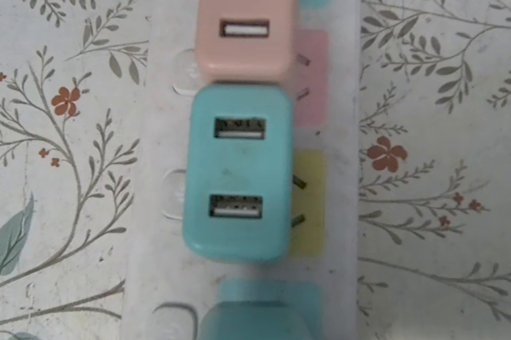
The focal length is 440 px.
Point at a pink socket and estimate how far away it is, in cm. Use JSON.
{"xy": [248, 1], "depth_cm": 11.3}
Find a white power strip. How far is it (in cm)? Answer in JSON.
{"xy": [173, 279], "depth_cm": 14.9}
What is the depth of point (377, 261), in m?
0.174
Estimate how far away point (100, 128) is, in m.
0.191
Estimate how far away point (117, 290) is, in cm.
17.9
